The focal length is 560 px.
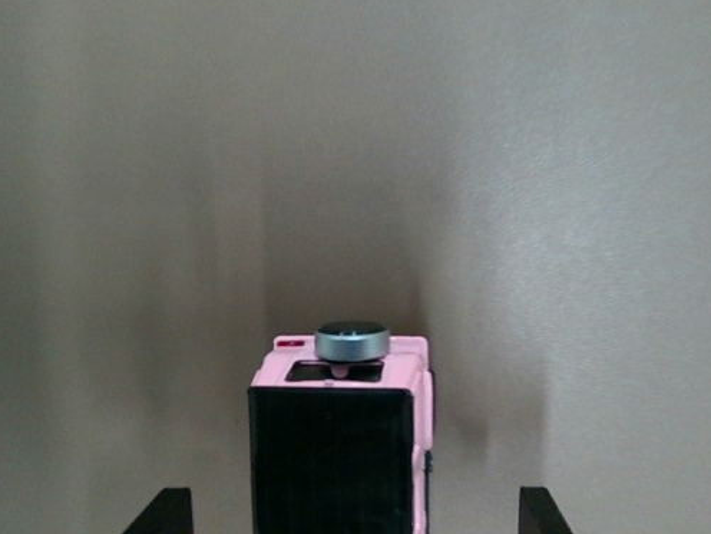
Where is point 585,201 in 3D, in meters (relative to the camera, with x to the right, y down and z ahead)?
(0.074, -0.021, 0.174)

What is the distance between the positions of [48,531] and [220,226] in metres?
0.131

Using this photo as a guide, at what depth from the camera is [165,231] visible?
0.193 meters

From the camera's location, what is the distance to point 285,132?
185 millimetres

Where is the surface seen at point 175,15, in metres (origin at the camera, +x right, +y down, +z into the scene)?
(-0.058, -0.082, 0.187)

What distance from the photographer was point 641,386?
0.574 ft

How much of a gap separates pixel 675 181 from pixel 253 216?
0.137 m

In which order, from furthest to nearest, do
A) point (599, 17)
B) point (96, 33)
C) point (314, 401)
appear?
point (96, 33), point (599, 17), point (314, 401)

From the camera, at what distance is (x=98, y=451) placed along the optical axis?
0.663 ft

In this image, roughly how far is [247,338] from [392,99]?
0.303 ft

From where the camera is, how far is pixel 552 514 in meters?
0.126

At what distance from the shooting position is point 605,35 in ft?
0.556

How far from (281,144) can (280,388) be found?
0.085m

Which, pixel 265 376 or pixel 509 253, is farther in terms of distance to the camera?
pixel 509 253

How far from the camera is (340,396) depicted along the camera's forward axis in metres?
0.135

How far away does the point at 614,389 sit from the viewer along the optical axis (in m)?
0.176

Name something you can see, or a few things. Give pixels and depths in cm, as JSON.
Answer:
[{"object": "pink jeep toy", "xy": [346, 497], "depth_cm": 13.7}, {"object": "grey round disc", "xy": [354, 342], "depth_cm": 14.8}]

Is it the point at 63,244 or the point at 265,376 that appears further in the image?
the point at 63,244
